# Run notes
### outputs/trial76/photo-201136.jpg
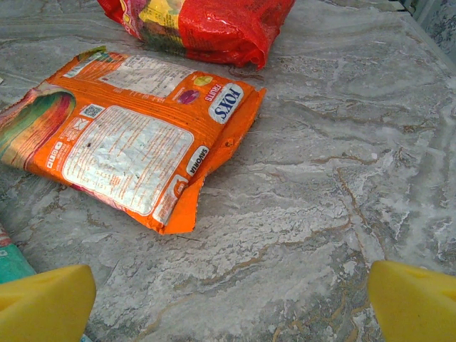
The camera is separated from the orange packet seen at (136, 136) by 167 millimeters.
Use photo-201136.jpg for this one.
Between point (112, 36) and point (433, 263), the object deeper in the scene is point (112, 36).
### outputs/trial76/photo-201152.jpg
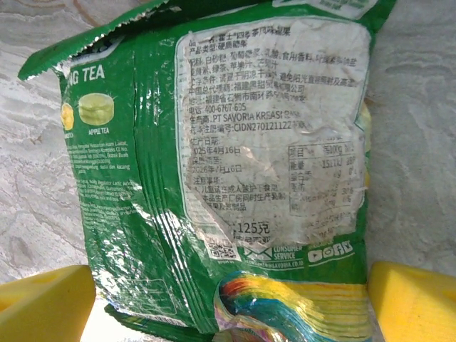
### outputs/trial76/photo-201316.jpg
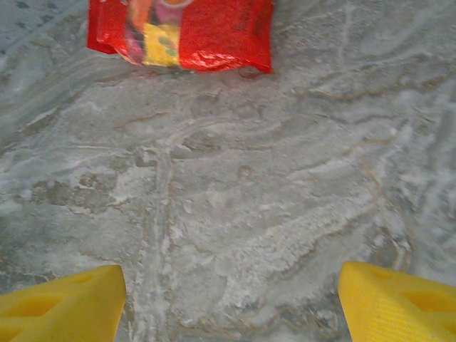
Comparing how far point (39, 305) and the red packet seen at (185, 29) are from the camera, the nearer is point (39, 305).
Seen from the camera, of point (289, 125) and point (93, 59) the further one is point (93, 59).
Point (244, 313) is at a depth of 237 millimeters.
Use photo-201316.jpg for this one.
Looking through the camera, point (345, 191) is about 223 millimeters away.
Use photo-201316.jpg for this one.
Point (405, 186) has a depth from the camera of 211 millimeters.
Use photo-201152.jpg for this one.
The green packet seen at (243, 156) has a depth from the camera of 78 millimeters.
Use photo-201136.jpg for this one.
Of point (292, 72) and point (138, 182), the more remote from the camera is point (292, 72).
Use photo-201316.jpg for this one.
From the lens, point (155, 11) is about 226 millimeters away.
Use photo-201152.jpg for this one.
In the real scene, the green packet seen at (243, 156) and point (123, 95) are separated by 44 millimeters, point to point.
